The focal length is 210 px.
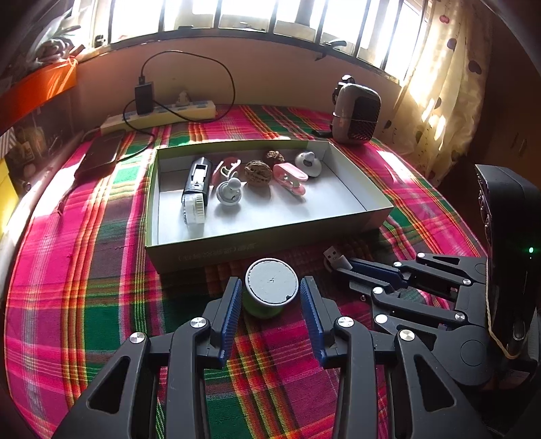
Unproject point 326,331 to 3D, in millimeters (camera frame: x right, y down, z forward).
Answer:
(22, 40, 74)

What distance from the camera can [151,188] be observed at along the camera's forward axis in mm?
168

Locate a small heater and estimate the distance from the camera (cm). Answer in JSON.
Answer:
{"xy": [357, 113], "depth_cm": 33.4}

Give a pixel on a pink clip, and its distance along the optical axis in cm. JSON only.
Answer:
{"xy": [291, 177], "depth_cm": 23.3}

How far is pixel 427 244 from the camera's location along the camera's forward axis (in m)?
0.23

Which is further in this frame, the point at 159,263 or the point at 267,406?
the point at 159,263

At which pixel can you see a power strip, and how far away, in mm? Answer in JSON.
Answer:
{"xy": [162, 113], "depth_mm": 332}

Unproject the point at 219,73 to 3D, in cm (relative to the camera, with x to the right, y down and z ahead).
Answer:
(-12.9, -39.5, 40.7)

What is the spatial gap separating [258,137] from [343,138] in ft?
0.57

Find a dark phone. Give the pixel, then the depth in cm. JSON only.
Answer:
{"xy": [101, 152], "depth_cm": 23.7}

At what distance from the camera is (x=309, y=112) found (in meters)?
0.53

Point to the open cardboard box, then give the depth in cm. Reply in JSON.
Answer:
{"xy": [264, 243], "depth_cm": 16.3}

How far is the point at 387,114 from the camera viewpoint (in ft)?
2.08

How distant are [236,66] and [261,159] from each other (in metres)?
0.36

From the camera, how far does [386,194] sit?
0.29 m

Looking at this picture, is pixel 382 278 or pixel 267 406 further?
pixel 382 278

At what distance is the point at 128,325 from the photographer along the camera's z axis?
116mm

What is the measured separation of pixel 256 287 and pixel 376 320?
75mm

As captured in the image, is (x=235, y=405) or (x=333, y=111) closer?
(x=235, y=405)

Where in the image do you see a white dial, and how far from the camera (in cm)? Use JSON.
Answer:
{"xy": [194, 209], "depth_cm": 16.8}

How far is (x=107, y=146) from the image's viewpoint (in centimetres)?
25.1

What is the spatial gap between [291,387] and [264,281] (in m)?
0.08

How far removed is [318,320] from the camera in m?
0.08
